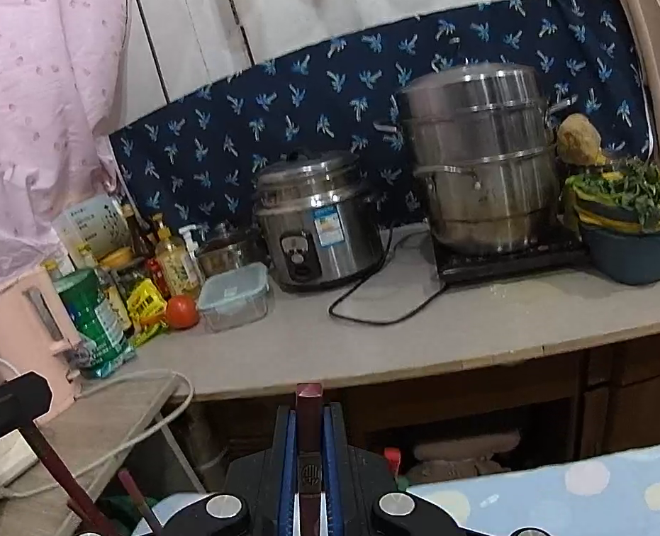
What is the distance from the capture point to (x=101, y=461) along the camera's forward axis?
48.1 cm

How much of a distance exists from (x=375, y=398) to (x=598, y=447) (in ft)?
1.678

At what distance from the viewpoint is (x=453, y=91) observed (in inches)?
26.00

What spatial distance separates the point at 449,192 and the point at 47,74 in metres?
0.994

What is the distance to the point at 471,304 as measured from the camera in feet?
2.308

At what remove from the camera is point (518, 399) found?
0.701 m

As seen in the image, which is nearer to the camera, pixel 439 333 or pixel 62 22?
pixel 439 333

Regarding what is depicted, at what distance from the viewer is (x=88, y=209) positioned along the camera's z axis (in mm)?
1080

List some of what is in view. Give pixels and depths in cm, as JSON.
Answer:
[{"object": "light blue dotted cloth", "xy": [592, 516], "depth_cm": 30.7}]

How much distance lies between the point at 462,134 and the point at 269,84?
1.884 feet

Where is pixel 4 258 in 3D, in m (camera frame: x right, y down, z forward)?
(-0.704, -0.040, 0.766)

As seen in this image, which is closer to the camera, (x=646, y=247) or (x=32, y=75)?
(x=646, y=247)

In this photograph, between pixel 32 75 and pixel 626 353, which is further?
pixel 32 75

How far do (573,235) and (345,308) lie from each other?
18.01 inches

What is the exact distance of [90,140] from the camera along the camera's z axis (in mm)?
1051

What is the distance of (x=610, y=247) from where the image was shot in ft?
1.996

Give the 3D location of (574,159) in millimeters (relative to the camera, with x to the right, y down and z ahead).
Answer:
(488, -228, 766)

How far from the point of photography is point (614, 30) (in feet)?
2.611
